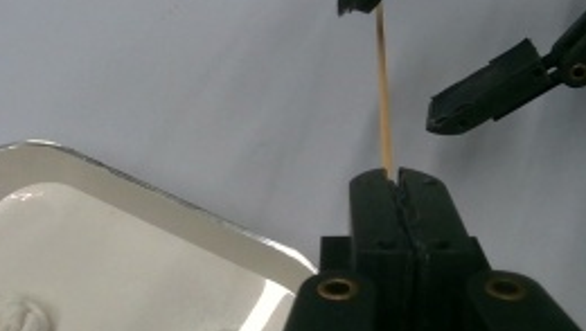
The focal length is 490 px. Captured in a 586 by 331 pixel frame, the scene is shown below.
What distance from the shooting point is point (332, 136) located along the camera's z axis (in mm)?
203

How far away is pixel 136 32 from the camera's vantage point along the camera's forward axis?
23.8cm

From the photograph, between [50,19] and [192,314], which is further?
[50,19]

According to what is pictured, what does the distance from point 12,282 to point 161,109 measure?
0.280 feet

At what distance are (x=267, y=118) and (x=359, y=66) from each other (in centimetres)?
4.9

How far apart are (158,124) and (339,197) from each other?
0.082m

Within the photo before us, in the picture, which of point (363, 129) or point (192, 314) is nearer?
point (192, 314)

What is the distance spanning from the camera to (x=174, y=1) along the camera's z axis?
0.246m

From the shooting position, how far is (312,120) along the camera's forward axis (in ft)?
0.681

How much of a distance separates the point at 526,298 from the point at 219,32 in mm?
199

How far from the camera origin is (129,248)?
182mm

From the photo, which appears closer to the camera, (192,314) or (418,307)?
(418,307)

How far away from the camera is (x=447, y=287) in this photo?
0.075 meters

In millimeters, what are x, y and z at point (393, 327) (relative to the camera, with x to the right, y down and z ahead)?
(16, 26, 77)

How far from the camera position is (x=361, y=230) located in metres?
0.083

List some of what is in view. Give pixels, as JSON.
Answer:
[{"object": "thin wooden skewer", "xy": [384, 91]}]

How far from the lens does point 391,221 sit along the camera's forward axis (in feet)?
0.279

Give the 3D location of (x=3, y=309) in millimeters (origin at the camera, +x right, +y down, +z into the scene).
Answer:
(-93, 47, 166)
